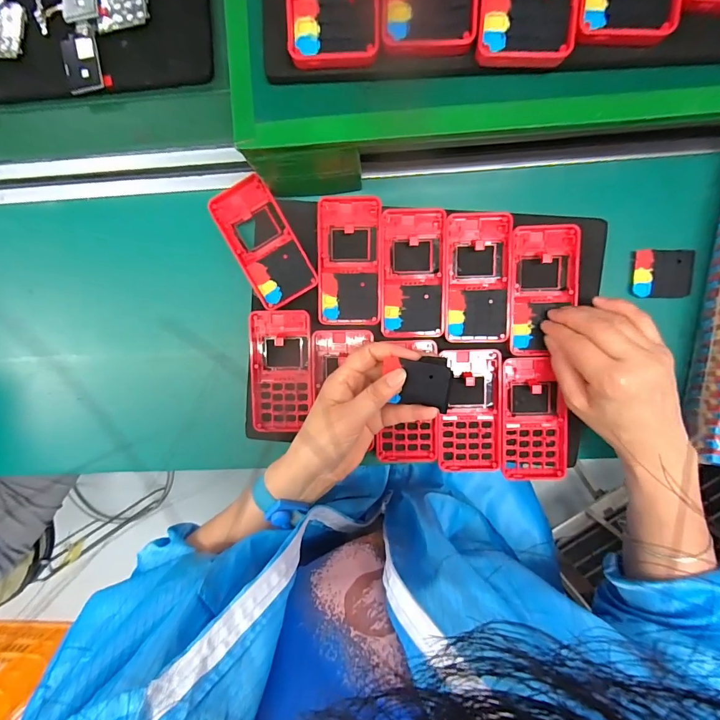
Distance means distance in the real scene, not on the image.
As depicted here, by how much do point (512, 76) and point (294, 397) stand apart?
1.053ft

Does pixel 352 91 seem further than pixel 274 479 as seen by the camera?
No

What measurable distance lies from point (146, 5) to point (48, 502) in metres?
0.799

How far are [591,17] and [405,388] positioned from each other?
0.928 feet

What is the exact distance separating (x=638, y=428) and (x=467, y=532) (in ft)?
0.613

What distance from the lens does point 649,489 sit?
316 millimetres

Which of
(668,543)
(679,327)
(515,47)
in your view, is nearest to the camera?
(515,47)

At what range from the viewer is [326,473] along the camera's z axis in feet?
1.075

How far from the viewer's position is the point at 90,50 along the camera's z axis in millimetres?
393

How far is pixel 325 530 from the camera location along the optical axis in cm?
35.0

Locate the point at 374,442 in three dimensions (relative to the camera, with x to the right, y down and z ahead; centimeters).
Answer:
(1.5, 8.5, 38.2)

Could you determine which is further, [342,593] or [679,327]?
[679,327]

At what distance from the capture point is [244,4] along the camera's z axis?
284mm

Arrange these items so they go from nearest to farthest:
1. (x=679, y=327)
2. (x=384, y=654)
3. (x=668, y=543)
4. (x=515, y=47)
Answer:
(x=384, y=654), (x=515, y=47), (x=668, y=543), (x=679, y=327)

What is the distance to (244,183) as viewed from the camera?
1.247 feet

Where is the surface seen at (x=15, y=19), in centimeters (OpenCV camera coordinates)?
(-35.9, -35.4, 39.7)

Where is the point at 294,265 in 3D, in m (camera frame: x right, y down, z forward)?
(-0.065, -0.093, 0.376)

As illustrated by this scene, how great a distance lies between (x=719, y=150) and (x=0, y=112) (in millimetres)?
744

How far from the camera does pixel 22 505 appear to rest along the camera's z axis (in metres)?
0.661

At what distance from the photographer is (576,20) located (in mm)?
253

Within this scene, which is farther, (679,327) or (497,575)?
(679,327)

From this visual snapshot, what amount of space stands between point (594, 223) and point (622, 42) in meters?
0.150

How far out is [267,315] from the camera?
38.5cm
